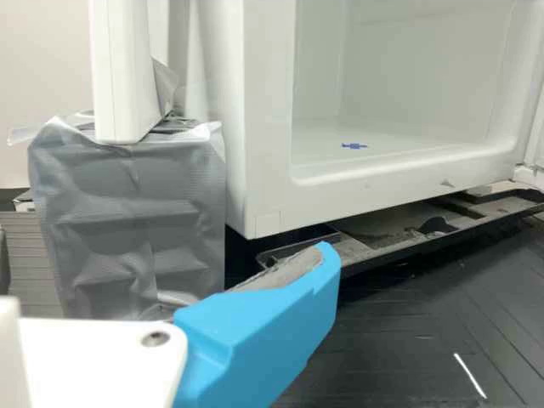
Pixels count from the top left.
distance camera the point at (122, 249)
A: 20.5 cm
B: 10.9 cm
C: 72.3 cm
D: 38.5 cm
A
distance camera the point at (233, 152)
A: 22.9 cm
B: 5.0 cm
C: 13.8 cm
D: 8.3 cm
A
distance camera the point at (441, 329)
A: 12.0 cm
B: 22.0 cm
B
